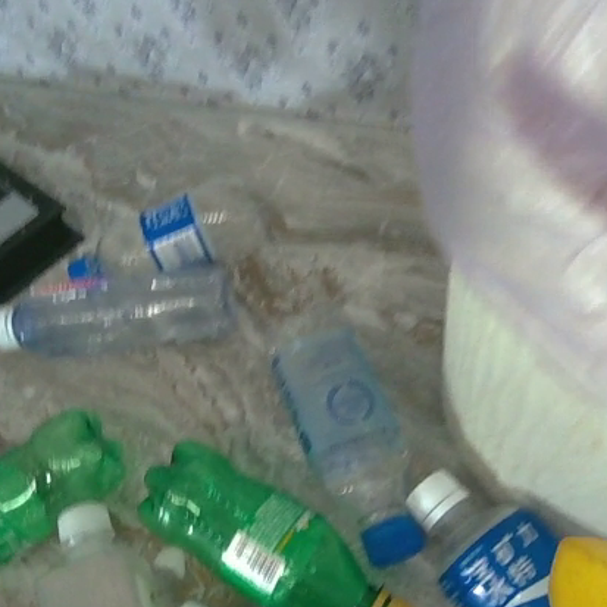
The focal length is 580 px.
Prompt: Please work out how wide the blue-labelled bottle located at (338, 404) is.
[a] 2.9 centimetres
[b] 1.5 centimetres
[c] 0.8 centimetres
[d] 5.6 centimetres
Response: [d] 5.6 centimetres

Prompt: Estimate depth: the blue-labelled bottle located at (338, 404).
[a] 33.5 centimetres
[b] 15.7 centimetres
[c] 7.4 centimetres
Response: [a] 33.5 centimetres

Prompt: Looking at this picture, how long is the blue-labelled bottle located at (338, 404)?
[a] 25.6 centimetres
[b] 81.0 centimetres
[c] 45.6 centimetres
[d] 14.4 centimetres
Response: [d] 14.4 centimetres

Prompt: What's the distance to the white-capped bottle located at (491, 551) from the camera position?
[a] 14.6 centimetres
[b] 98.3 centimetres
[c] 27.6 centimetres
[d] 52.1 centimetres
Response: [c] 27.6 centimetres

